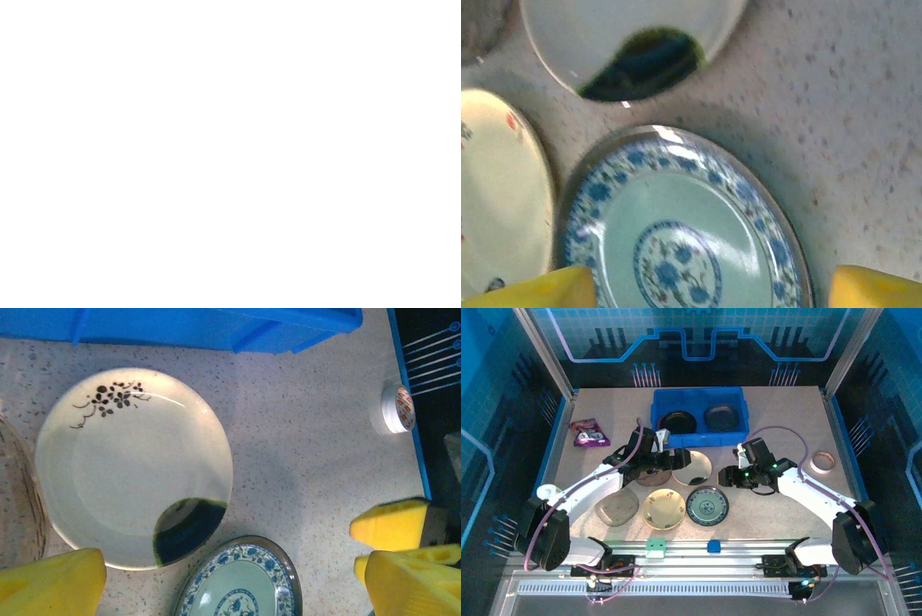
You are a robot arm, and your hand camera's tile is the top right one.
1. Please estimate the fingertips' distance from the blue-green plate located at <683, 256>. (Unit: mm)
119 millimeters.
